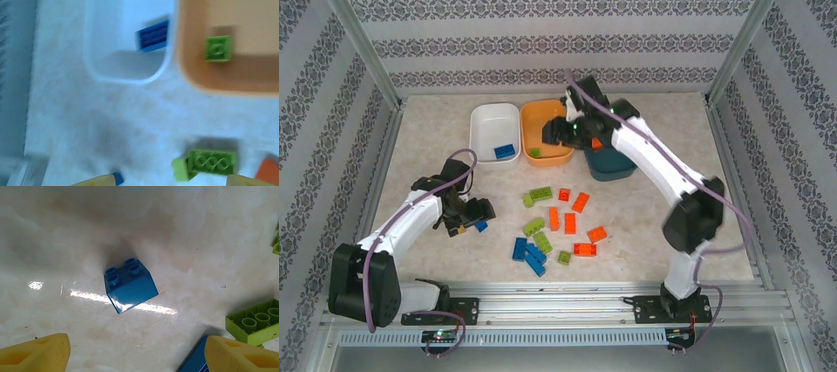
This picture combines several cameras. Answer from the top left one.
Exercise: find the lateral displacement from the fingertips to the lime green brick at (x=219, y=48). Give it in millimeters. right by 65 millimeters
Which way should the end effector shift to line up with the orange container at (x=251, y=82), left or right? right
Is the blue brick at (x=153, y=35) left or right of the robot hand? left
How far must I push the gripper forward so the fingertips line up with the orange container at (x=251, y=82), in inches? approx. 7.6 inches
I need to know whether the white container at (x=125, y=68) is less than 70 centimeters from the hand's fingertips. yes
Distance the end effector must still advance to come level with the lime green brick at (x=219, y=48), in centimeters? approx. 21.3 centimeters
